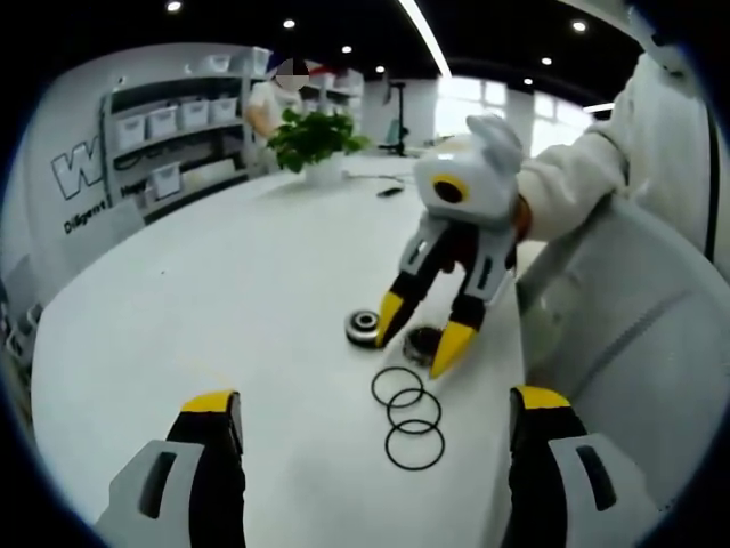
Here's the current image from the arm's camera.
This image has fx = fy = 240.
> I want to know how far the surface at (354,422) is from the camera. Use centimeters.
approx. 16.5 centimeters
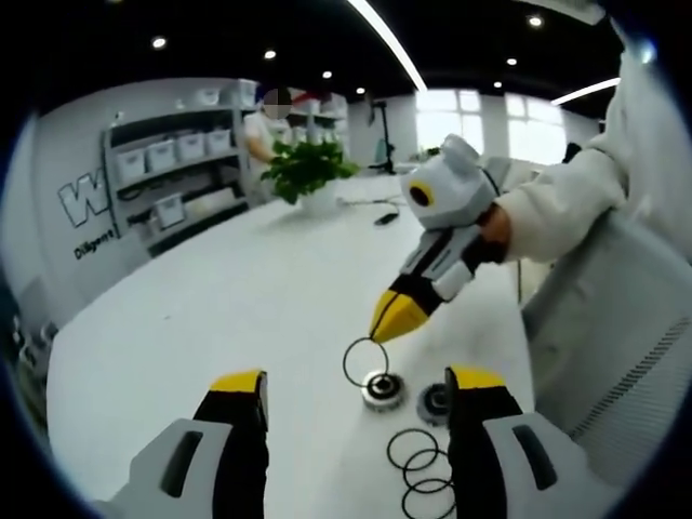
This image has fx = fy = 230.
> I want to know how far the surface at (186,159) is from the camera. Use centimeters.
approx. 152.3 centimeters
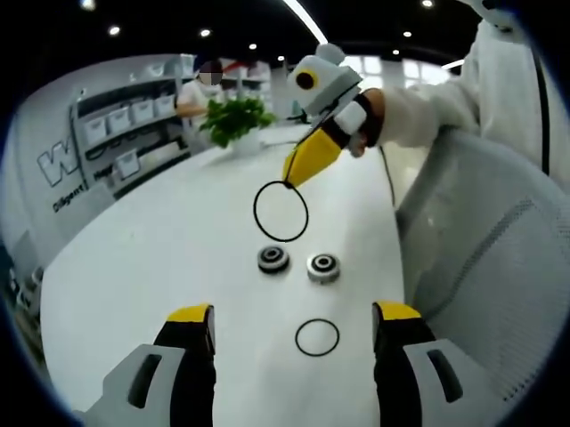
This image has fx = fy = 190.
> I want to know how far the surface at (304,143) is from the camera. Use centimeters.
approx. 13.9 centimeters
